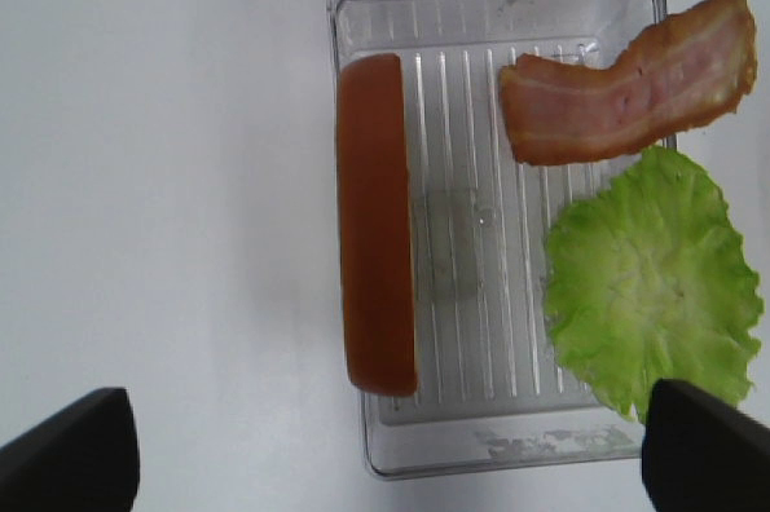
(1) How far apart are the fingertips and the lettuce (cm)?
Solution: 18.7 centimeters
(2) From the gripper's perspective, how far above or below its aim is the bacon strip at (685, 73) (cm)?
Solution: 5.3 centimeters up
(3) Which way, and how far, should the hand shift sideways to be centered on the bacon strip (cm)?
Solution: 11.2 centimeters to the right
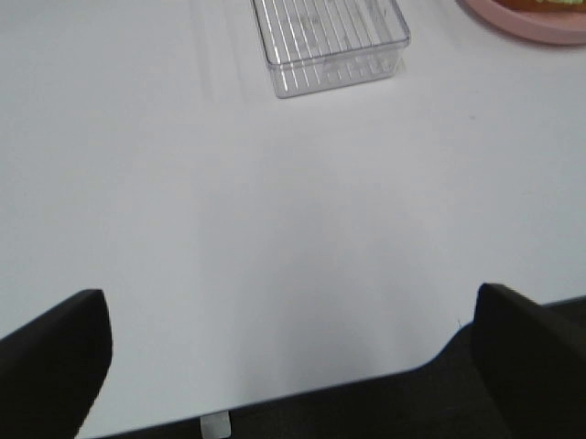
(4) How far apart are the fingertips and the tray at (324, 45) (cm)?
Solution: 40.1 centimeters
